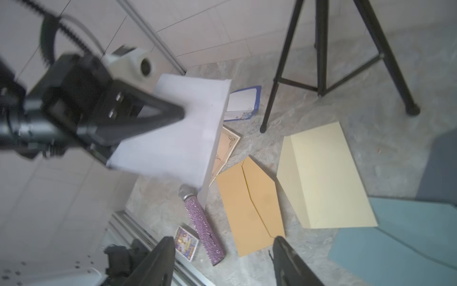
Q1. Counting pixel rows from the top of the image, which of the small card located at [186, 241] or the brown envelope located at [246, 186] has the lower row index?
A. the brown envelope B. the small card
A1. A

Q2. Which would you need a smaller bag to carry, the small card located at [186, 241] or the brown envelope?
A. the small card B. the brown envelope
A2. A

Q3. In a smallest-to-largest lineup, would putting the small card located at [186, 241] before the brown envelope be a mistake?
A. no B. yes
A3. A

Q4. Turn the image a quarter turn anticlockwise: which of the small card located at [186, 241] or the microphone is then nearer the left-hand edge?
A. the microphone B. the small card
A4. A

